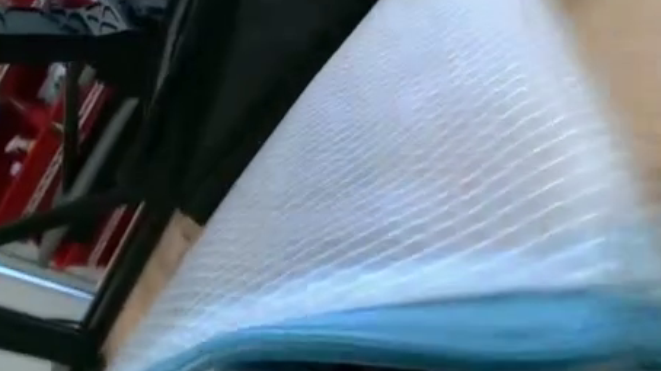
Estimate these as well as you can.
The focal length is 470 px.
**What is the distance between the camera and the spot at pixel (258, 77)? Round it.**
26 cm, roughly.

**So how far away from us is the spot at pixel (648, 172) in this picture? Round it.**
14 cm.

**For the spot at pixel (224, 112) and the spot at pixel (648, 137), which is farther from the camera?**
The spot at pixel (224, 112) is further.

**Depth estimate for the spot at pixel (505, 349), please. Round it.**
The spot at pixel (505, 349) sits about 6 cm away.

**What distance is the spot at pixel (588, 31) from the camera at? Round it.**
Maybe 18 cm.

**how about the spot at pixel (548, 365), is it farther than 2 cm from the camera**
yes

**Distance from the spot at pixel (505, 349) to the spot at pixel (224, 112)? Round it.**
Looks like 23 cm.

